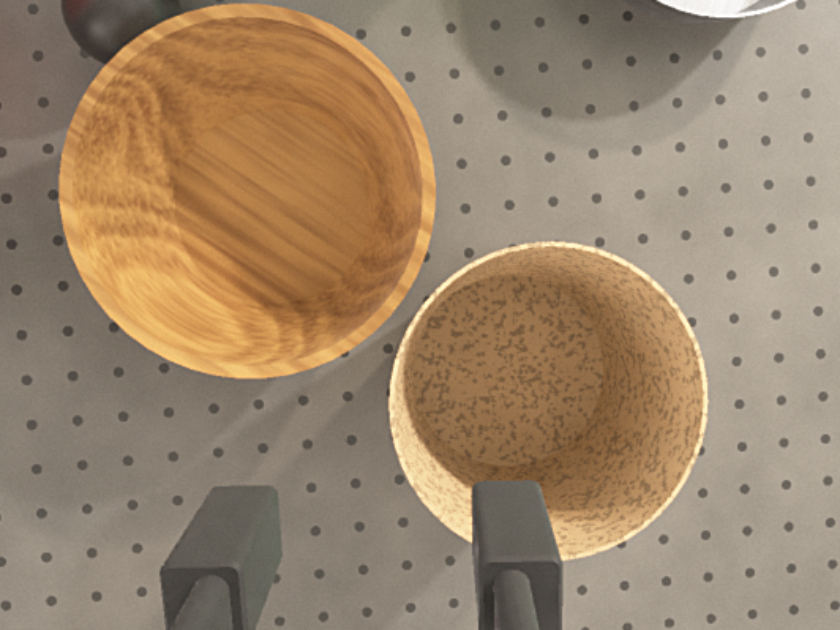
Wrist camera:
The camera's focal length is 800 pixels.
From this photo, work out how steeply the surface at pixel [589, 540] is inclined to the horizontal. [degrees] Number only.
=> 86
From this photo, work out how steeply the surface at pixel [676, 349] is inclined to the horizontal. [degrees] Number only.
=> 86
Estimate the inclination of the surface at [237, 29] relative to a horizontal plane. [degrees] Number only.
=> 79
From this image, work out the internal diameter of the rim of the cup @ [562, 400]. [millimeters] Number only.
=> 97
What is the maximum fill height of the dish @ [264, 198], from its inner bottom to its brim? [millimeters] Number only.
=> 53
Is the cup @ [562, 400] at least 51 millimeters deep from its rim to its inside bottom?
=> Yes.
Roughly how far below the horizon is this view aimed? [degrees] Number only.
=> 87
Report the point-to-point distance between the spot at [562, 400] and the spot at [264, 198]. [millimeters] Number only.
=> 151
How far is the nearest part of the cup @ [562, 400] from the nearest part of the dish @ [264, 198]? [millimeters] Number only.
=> 8
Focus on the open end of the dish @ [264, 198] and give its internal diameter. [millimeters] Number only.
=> 120
